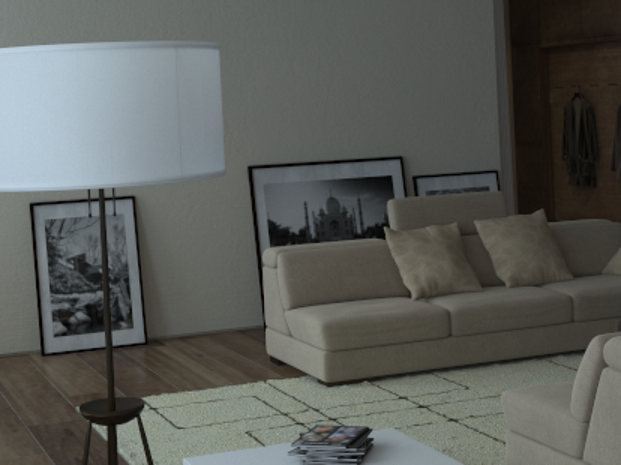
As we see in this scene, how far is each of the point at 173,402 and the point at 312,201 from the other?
2686mm

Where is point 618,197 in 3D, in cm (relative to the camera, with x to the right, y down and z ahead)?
(276, -32, 1190)

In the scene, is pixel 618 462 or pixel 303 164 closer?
pixel 618 462

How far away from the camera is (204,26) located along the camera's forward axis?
911 cm

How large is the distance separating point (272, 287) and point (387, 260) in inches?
27.7

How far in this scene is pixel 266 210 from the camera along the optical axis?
366 inches

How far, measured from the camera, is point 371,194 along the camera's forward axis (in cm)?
957

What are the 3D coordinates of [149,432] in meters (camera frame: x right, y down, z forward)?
(-0.77, 0.95, 6.46)

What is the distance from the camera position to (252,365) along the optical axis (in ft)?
26.5

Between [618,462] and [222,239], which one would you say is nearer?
[618,462]

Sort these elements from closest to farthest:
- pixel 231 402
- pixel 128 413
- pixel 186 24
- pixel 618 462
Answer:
pixel 128 413, pixel 618 462, pixel 231 402, pixel 186 24

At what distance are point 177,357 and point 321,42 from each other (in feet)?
8.26

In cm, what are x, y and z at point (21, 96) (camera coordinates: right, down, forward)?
(-74, -35, 338)

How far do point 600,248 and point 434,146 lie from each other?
5.90 feet

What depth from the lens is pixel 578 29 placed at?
1207cm

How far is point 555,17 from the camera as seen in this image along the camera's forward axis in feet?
40.7

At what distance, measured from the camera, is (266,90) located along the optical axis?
366 inches

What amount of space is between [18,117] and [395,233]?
4724 millimetres

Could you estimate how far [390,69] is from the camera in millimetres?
9629

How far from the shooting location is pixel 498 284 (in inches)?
321

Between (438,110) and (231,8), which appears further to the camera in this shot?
(438,110)

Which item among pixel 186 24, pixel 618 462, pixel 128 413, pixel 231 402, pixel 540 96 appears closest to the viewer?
pixel 128 413

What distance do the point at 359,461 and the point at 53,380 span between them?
130 inches
